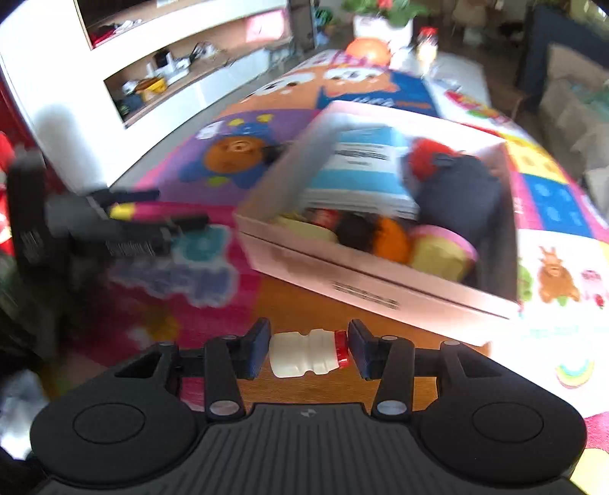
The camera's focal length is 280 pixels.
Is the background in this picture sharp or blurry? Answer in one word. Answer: Blurry
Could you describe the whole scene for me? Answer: A black gripper holds a small white bottle with a red cap above a colourful mat printed with cartoon animals. Behind it is an open pink box holding a blue and white pack and other items, and a second dark gripper is at the left. White shelving and a potted plant can be seen in the background.
From the camera's point of view, which is nearer: the blue-white pack seen at (362, 168) or the orange ball seen at (367, 50)? Answer: blue-white pack
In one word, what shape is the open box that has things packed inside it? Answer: Rectangular
